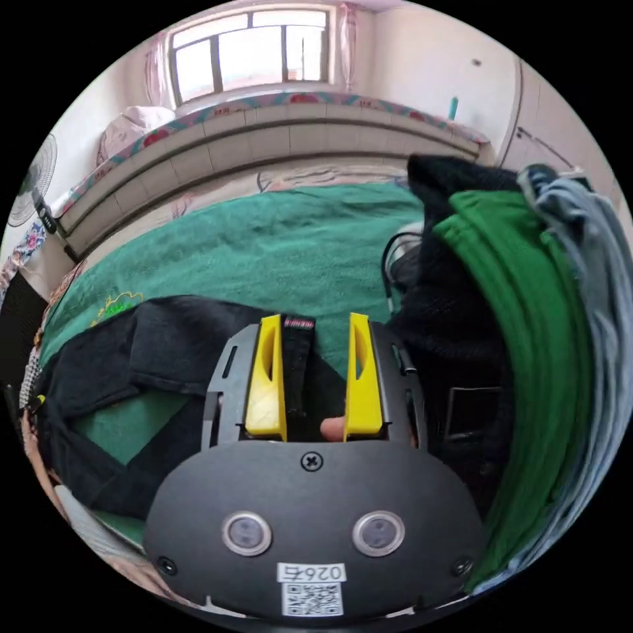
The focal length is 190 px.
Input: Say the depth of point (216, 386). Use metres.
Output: 0.072
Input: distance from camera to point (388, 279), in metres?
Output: 0.243
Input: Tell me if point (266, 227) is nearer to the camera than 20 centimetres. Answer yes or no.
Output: no
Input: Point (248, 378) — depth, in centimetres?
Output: 7.5
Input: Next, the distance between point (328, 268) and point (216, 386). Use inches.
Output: 8.8
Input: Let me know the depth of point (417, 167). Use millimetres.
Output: 137
